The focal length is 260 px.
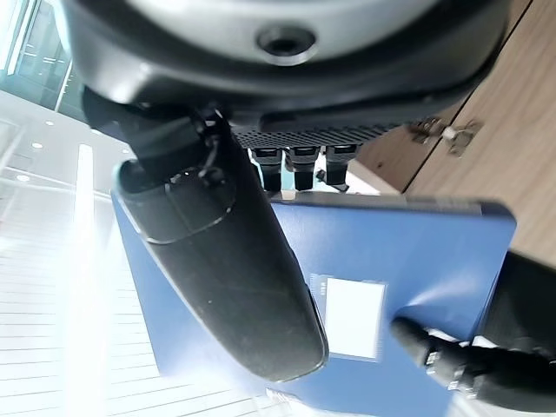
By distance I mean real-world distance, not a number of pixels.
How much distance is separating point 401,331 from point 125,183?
0.191m

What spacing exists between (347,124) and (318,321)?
0.220 ft

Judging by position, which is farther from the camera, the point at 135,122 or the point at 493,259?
the point at 493,259

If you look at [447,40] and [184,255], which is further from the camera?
[184,255]

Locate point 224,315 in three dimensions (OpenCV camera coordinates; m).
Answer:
(-0.016, 0.029, 0.078)

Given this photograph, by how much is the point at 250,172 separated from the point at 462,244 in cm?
13.7

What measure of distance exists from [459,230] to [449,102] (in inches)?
4.19

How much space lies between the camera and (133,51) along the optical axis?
43mm

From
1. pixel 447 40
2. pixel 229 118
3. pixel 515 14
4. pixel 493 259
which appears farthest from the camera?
pixel 515 14

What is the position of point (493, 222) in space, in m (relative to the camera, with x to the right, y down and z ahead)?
(0.111, 0.003, 0.136)

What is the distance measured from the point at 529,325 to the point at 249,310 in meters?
0.170

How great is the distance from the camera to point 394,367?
0.202m

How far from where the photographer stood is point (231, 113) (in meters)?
0.062

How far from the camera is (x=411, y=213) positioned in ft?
0.489

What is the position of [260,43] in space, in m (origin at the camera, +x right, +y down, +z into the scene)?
(-0.003, -0.029, 0.044)

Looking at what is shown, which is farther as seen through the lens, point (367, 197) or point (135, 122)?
point (367, 197)

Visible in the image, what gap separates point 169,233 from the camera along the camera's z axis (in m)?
0.066

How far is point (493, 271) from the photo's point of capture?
147 millimetres

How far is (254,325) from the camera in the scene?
0.081m

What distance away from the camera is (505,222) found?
0.134 metres

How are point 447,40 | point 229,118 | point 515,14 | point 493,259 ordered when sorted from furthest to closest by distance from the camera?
1. point 515,14
2. point 493,259
3. point 229,118
4. point 447,40

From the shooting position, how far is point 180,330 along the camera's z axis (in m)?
0.225

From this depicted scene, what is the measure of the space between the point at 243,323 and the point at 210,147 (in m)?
0.052
